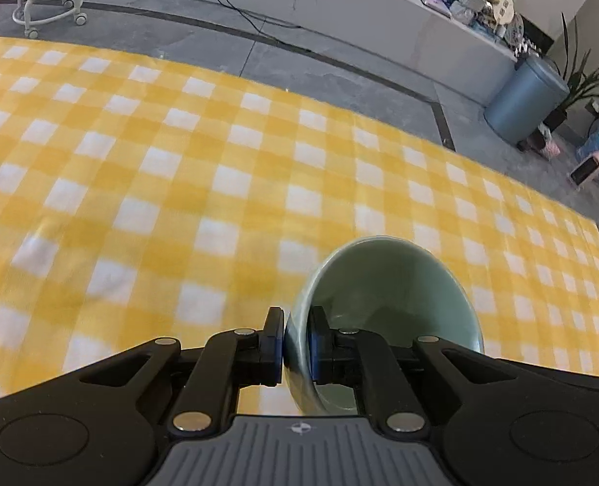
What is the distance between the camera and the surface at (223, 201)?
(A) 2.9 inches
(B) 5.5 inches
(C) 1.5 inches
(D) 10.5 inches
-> D
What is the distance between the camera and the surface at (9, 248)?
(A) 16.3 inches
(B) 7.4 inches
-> B
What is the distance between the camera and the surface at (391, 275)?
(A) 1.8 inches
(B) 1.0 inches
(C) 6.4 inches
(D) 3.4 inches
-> C
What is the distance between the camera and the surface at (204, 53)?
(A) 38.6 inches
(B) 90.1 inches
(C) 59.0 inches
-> A
